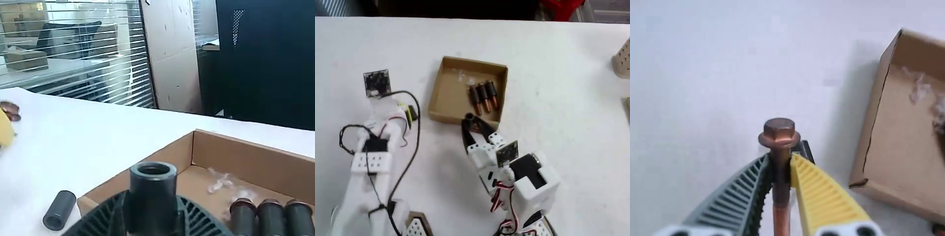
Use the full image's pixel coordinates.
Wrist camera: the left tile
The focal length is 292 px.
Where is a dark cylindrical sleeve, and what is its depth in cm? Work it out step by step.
Pixel: (153, 184)
Endpoints: (130, 210), (177, 210)
Apparent span = 177 - 130 = 47 px
True span ≈ 1.8 cm
Depth = focal length · true span / apparent span = 292 · 1.8 / 47 = 11.2 cm
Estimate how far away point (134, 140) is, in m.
0.41
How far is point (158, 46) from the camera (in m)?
1.38
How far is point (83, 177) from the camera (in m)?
0.32
